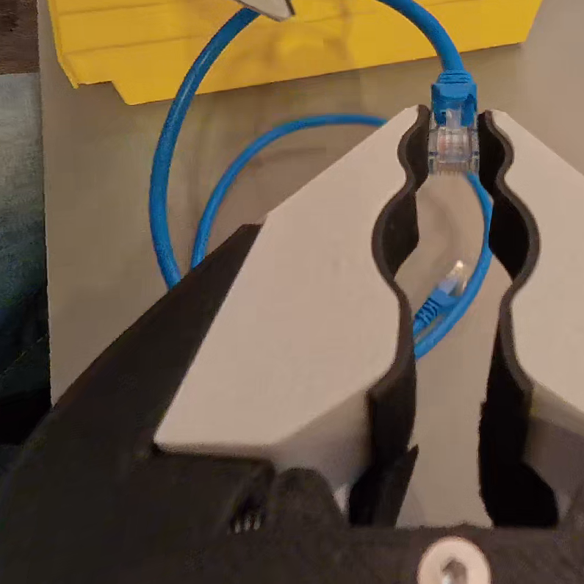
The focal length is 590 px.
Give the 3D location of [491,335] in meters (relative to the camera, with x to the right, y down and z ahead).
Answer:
(0.104, 0.022, 0.295)

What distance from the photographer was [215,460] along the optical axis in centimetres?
7.2

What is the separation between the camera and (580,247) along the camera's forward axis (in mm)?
83

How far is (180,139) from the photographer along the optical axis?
0.366 metres

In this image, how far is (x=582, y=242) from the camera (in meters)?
0.083

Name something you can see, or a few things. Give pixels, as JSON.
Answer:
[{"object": "blue ethernet cord", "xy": [173, 146]}]

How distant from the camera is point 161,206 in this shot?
24.2 centimetres

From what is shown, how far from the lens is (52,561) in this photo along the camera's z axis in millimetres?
68

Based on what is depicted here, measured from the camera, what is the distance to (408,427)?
8.3 cm

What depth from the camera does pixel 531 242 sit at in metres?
0.086
